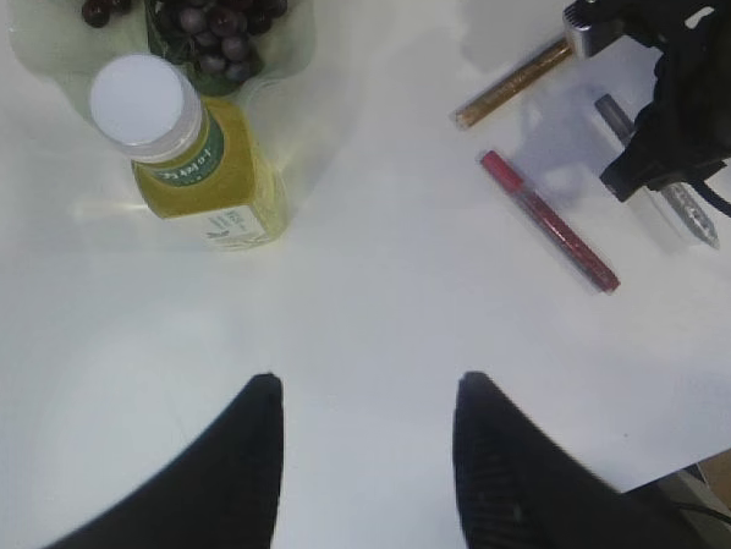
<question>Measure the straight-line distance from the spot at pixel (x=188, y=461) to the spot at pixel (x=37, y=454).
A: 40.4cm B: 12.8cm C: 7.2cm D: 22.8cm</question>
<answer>A</answer>
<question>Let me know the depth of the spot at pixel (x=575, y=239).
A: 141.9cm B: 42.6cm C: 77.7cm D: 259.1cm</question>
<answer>B</answer>
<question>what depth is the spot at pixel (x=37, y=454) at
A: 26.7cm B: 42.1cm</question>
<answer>B</answer>
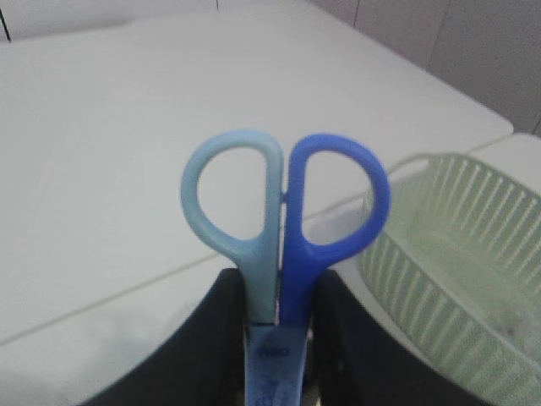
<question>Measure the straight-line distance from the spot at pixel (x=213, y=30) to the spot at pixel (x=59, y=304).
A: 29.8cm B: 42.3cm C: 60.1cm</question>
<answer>C</answer>
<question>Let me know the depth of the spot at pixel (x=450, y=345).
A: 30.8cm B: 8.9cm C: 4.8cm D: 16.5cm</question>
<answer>A</answer>
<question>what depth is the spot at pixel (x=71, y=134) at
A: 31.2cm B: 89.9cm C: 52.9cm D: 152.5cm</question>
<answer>C</answer>
